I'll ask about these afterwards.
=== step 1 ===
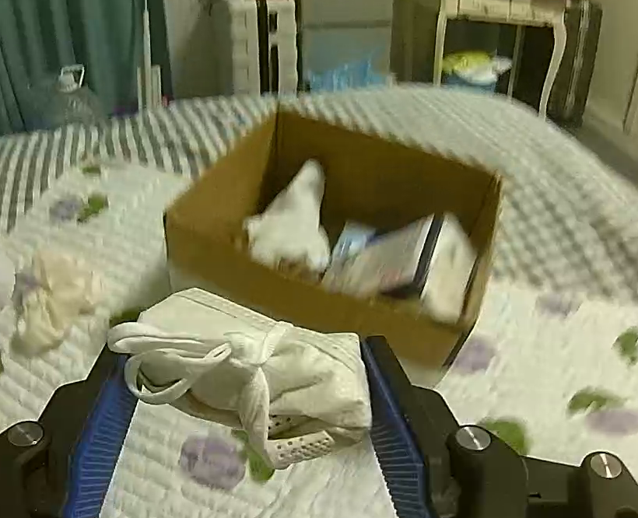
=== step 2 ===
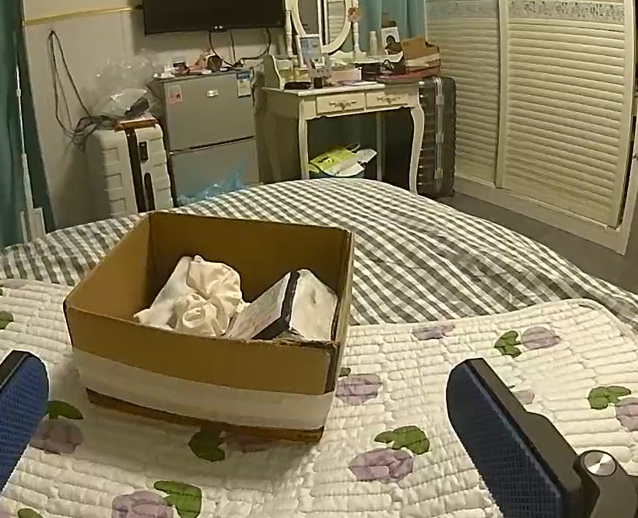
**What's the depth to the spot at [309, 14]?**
Approximately 2.239m.

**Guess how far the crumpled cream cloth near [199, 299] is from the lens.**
Approximately 0.404m.

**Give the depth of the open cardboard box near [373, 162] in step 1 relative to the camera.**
Around 0.422m.

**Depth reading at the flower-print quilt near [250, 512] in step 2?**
Close to 0.298m.

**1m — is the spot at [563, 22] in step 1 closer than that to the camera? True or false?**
False.

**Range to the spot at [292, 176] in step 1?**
I'd estimate 0.450m.

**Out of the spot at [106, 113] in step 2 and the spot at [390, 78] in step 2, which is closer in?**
The spot at [106, 113] in step 2, by the look of it.

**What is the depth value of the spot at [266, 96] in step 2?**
Around 2.175m.

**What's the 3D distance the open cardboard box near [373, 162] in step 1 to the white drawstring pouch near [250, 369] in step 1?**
They're about 0.344m apart.

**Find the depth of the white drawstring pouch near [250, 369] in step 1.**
Approximately 0.102m.

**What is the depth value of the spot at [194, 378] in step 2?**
Roughly 0.337m.

